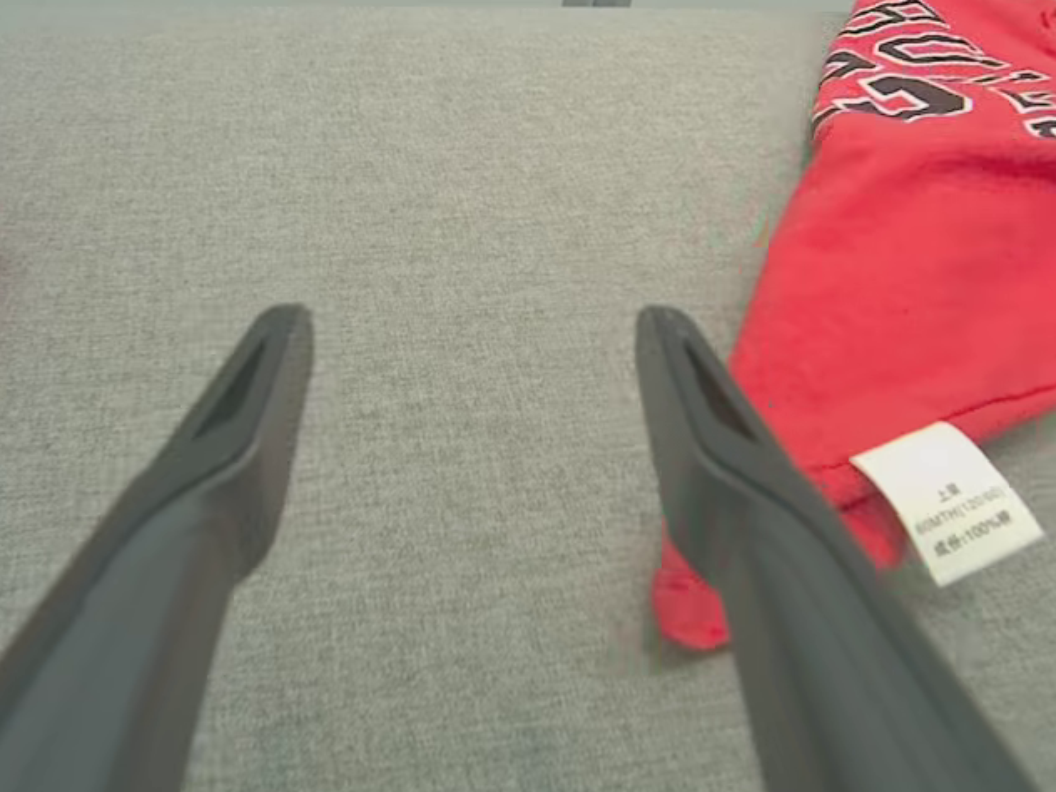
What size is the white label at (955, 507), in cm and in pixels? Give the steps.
Actual size ≈ 3.3 cm
Opposite edges: (906, 435), (993, 562)
Size in pixels = √((993 - 906)² + (562 - 435)²) = 154 px
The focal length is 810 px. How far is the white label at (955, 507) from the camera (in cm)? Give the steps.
Depth = focal length · actual size / size in pixels = 810 · 3.3 / 154 = 17.4 cm
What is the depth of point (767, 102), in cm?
34.0
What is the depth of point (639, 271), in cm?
24.9
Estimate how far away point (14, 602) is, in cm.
16.4
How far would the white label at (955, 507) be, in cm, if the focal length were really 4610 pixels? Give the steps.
Depth = focal length · actual size / size in pixels = 4610 · 3.3 / 154 = 98.8 cm
